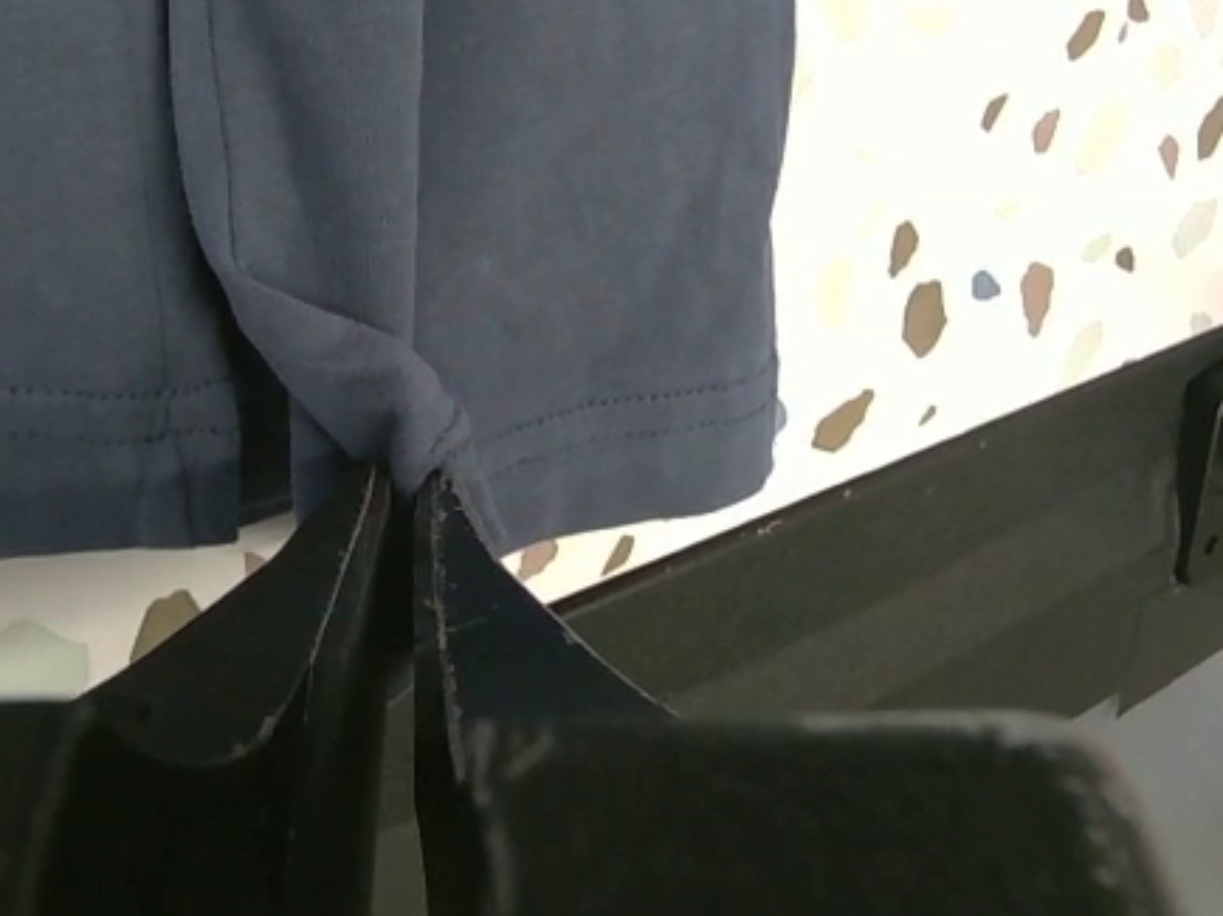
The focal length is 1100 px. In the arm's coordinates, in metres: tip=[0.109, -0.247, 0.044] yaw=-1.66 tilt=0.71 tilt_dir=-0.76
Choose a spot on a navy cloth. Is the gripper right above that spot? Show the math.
Navy cloth: at (85, 29)
Spot straight below the gripper: (312, 411)
Offset right in the image: about -0.031 m
Offset up in the image: about 0.061 m
Image right, in the arm's axes = (cos(yaw), sin(yaw)) = (cos(-1.66), sin(-1.66)) = (-0.089, -0.996)
Image up, in the arm's axes = (-sin(yaw), cos(yaw)) = (0.996, -0.089)
Move = offset right * image right + offset up * image up = -0.031 * (-0.089, -0.996) + 0.061 * (0.996, -0.089) = (0.064, 0.025) m
New position = tip + move = (0.109, -0.247) + (0.064, 0.025) = (0.173, -0.222) m
Length of the move = sqrt(0.064^2 + 0.025^2) = 0.069 m
Lined up (within 0.02 m)? 0.069 >= 0.02, so no
